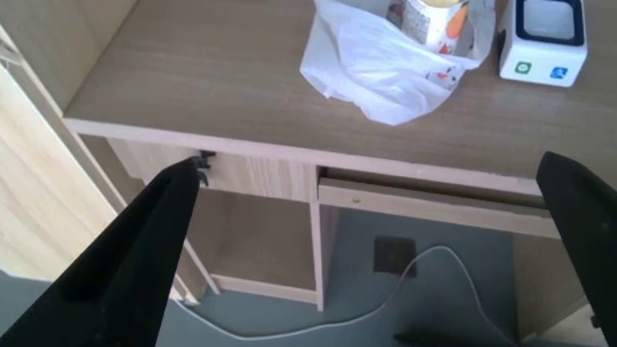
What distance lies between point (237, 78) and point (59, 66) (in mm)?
205

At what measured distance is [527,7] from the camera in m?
0.56

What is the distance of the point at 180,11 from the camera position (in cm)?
66.6

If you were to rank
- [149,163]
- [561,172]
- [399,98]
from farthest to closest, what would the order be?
[149,163] → [399,98] → [561,172]

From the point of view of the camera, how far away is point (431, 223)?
1.22 meters

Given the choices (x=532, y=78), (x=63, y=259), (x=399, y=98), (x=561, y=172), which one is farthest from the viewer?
(x=63, y=259)

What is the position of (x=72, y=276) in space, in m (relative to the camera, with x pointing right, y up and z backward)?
(-0.045, -0.020, -0.085)

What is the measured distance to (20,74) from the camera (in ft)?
1.60

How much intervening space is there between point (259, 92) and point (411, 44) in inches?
7.68

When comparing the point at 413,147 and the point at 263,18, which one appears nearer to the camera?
the point at 413,147

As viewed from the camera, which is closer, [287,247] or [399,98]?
[399,98]

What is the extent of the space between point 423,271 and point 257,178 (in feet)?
2.26

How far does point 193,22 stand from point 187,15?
21mm

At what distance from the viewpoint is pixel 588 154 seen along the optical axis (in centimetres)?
49.5

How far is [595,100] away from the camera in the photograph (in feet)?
1.79

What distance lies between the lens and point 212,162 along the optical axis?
1.875 ft

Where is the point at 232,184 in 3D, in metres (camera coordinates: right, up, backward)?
(-0.105, -0.017, -0.626)

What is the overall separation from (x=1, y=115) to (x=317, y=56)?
377 millimetres

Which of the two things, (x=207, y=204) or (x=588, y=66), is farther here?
(x=207, y=204)

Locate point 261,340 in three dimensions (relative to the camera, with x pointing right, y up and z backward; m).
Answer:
(-0.110, -0.396, -1.047)

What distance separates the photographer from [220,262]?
1.04 meters

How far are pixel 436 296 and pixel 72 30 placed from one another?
0.94 m

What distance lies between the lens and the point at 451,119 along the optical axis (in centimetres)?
53.2
